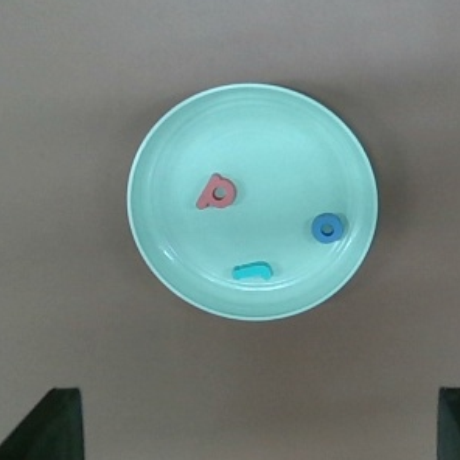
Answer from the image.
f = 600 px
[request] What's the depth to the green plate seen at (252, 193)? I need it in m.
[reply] The camera is 0.500 m from the green plate seen at (252, 193).
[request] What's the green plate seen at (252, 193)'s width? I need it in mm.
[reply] Approximately 199 mm.
